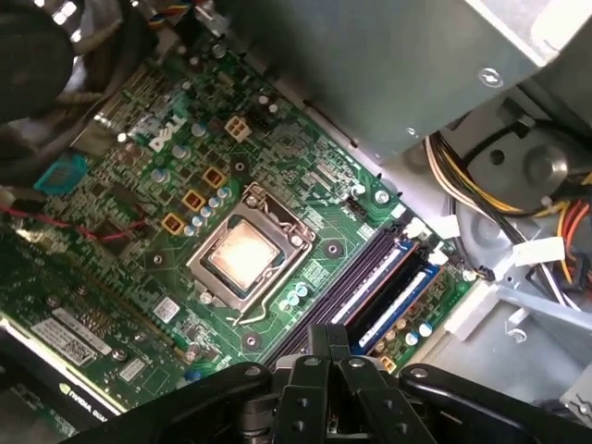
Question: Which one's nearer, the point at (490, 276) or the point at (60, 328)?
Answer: The point at (60, 328)

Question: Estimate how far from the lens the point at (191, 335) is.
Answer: Roughly 22.2 cm

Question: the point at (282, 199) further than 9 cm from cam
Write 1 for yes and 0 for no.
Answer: 1

